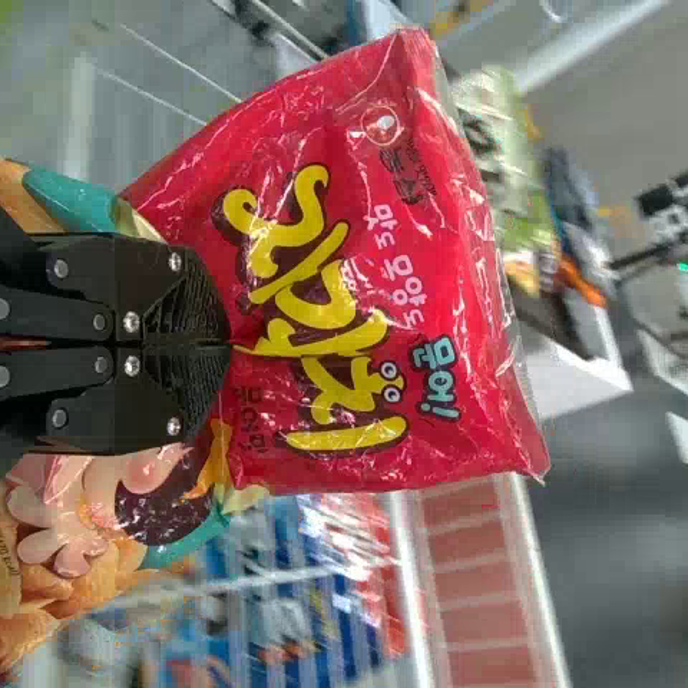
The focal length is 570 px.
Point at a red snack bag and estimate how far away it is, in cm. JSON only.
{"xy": [331, 207], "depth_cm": 15.3}
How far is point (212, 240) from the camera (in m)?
0.16
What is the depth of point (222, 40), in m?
2.02
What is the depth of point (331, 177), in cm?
15.3
